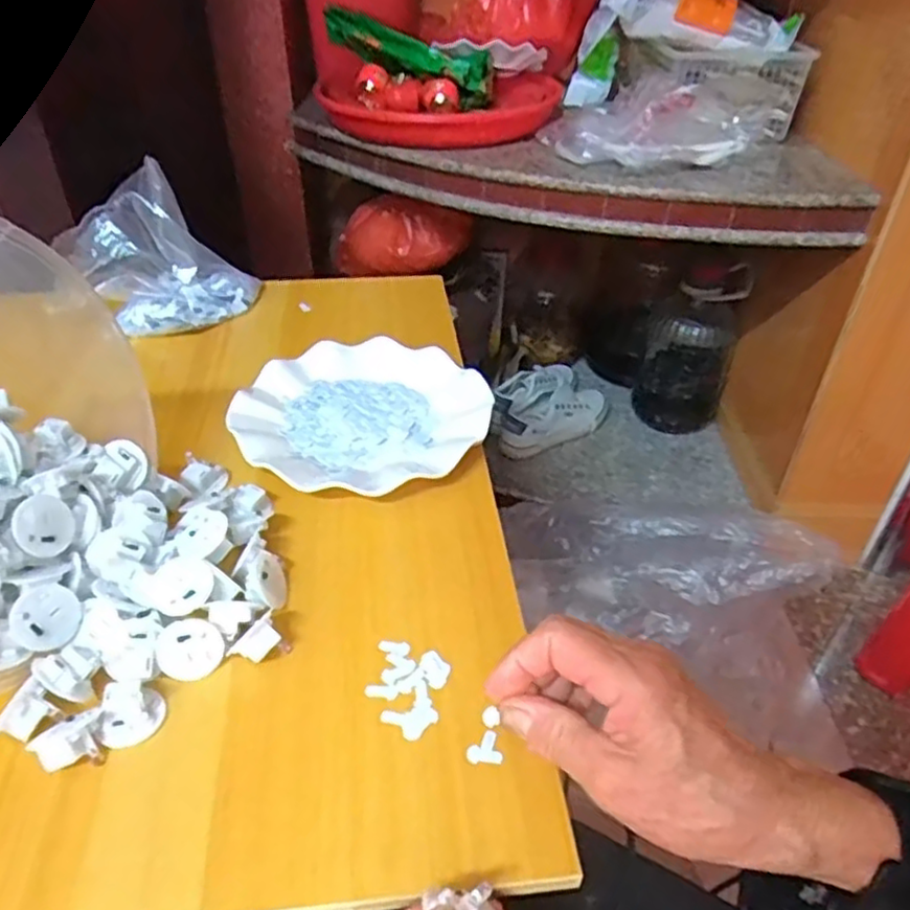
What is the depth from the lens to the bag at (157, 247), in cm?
66.0
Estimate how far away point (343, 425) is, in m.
0.527
